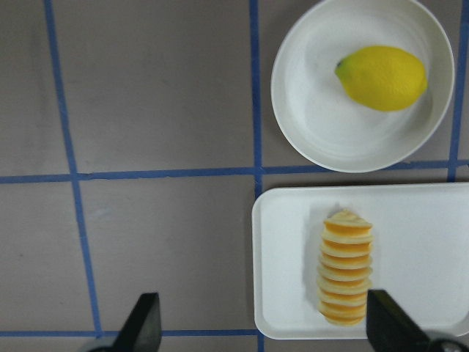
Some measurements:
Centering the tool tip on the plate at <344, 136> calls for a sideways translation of 0.108 metres right.
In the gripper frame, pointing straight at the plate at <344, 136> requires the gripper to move up.
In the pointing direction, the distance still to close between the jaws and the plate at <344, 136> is 0.225 metres.
